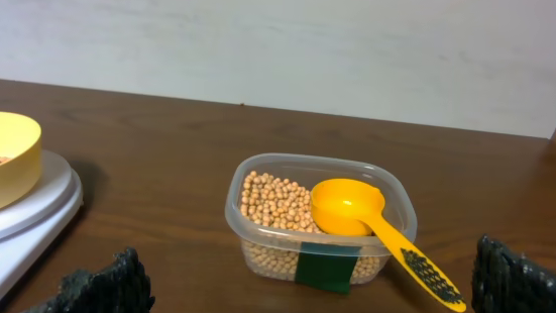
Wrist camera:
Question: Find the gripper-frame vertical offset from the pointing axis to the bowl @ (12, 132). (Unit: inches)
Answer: The gripper should go 1.2 inches down.

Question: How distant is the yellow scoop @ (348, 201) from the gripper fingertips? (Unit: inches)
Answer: I estimate 8.1 inches.

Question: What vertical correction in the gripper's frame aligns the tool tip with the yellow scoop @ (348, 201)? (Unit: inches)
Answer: Move the gripper 3.3 inches down.

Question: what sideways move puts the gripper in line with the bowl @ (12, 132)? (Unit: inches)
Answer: About 10.8 inches to the left, I think.

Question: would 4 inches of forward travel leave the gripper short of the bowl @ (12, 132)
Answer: yes

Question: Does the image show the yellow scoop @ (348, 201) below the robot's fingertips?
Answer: No.

